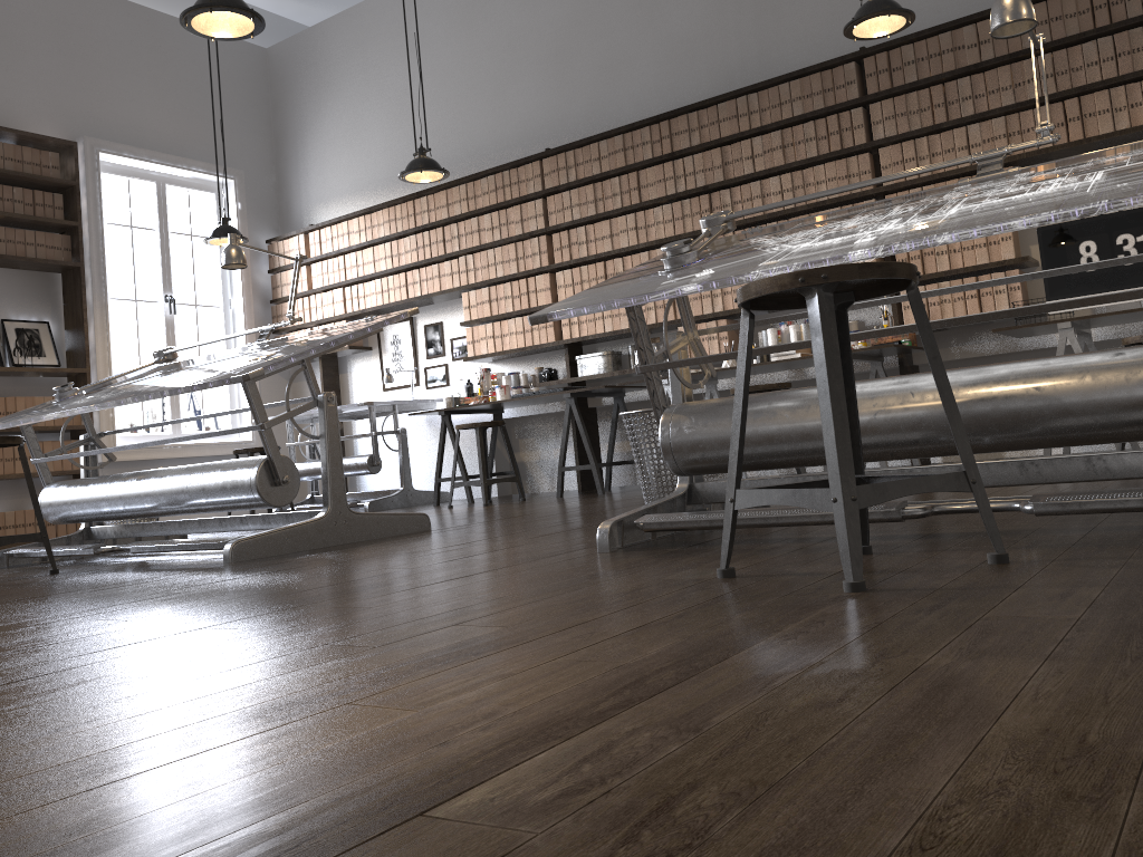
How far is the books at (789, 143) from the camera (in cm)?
609.0
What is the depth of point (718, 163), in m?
6.325
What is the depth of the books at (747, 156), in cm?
623.9
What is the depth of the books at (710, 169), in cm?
640.0
